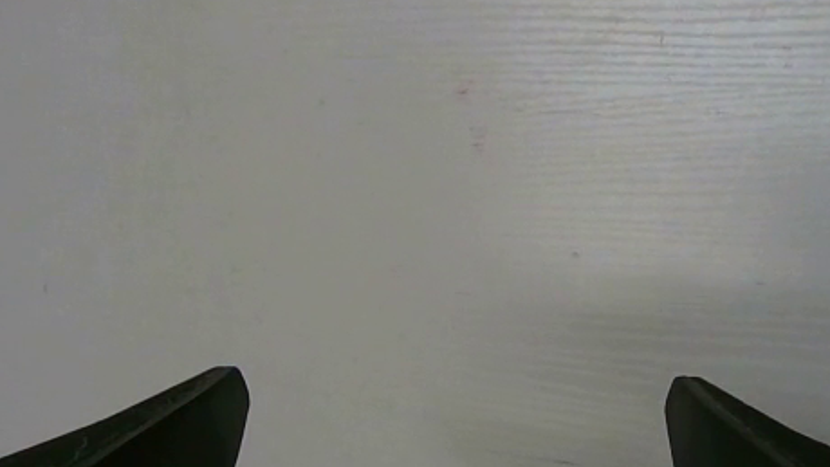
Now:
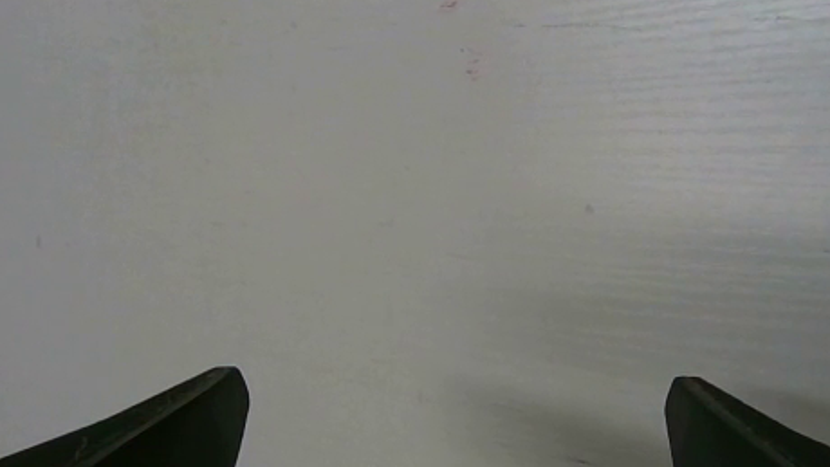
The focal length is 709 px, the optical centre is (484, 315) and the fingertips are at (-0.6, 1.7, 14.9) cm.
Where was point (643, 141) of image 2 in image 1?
[617, 201]
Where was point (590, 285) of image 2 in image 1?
[575, 321]
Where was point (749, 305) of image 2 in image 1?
[704, 335]
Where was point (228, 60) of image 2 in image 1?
[256, 127]
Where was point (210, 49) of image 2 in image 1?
[239, 118]
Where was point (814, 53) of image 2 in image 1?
[744, 139]
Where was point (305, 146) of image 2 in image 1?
[324, 201]
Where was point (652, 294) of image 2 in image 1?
[627, 328]
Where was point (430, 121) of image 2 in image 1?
[439, 183]
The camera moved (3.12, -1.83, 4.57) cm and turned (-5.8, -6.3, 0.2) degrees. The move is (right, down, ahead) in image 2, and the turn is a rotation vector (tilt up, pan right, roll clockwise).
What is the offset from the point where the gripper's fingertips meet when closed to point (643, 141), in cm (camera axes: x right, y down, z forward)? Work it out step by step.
In image 1: (617, 201)
Lens distortion: small
Without the rotation = (617, 201) rotated by (5.8, 6.3, -0.2) degrees = (703, 121)
Disparity in x = 703 - 643 = 60 px
Pixels from centre = 703 - 484 = 219 px
Depth = (focal length * move right - pixels from centre * move ahead) / disparity = (709 * 3.12 - 219 * 4.57) / 60 = (2212.08 - 1000.83) / 60 = 1211.25 / 60 = 20.2 cm
Right of the camera = (x - centre x) * depth / focal length = (643 - 484) * 20.2 / 709 = 4.5 cm
Down from the camera = (y - centre y) * depth / focal length = (141 - 315) * 20.2 / 709 = -5.0 cm
From the fingertips = (right, down, depth) - fingertips = (4.5, -5.0, 20.2) - (-0.6, 1.7, 14.9) = (5.1, -6.7, 5.3) cm
Would closing now pinch that exact spot? no
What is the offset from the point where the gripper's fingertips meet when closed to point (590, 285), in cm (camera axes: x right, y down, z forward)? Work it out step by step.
In image 1: (575, 321)
Lens distortion: small
Without the rotation = (575, 321) rotated by (5.8, 6.3, -0.2) degrees = (656, 248)
Disparity in x = 656 - 590 = 66 px
Pixels from centre = 656 - 484 = 172 px
Depth = (focal length * move right - pixels from centre * move ahead) / disparity = (709 * 3.12 - 172 * 4.57) / 66 = (2212.08 - 786.04) / 66 = 1426.04 / 66 = 21.6 cm
Right of the camera = (x - centre x) * depth / focal length = (590 - 484) * 21.6 / 709 = 3.2 cm
Down from the camera = (y - centre y) * depth / focal length = (285 - 315) * 21.6 / 709 = -0.9 cm
From the fingertips = (right, down, depth) - fingertips = (3.2, -0.9, 21.6) - (-0.6, 1.7, 14.9) = (3.8, -2.6, 6.7) cm
Would closing now pinch that exact spot? no
